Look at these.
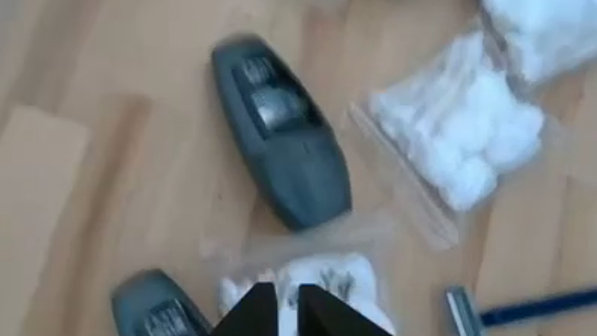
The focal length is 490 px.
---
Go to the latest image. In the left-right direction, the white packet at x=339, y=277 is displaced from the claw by 35 mm right.
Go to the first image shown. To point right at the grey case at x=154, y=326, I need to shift 51 mm left and 63 mm down.
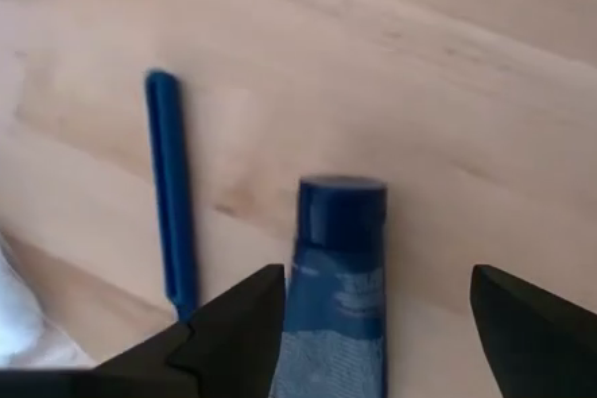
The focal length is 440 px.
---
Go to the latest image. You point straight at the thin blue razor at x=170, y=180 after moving 73 mm left and 11 mm up.
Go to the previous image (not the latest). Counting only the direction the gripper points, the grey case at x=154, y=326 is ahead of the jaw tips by 95 mm.
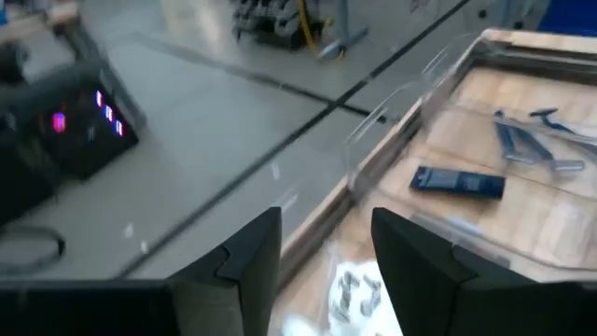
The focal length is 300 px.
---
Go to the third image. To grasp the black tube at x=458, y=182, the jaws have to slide right.
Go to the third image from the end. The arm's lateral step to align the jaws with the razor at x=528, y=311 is 153 mm right.
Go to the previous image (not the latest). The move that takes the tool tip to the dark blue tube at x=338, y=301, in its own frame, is 11 mm left, 18 mm down and 22 mm forward.
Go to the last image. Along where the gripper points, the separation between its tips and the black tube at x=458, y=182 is 240 mm.
